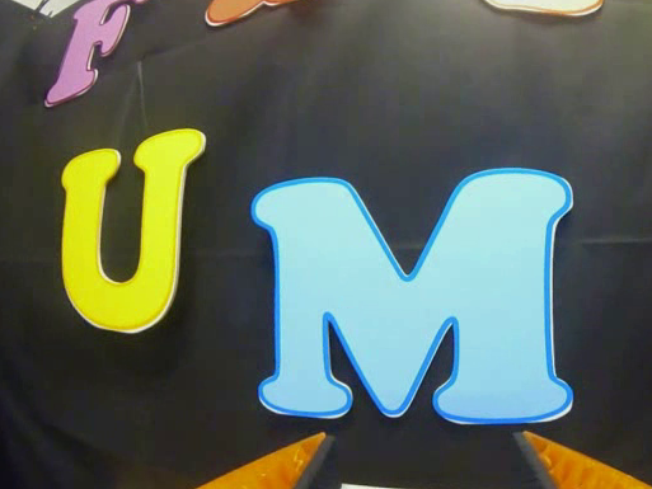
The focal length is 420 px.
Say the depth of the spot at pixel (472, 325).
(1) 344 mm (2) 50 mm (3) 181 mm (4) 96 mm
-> 1
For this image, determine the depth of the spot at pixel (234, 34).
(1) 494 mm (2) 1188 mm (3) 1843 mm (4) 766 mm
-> 1
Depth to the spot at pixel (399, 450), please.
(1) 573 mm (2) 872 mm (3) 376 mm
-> 3
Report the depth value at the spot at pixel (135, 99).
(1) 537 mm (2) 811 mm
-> 1
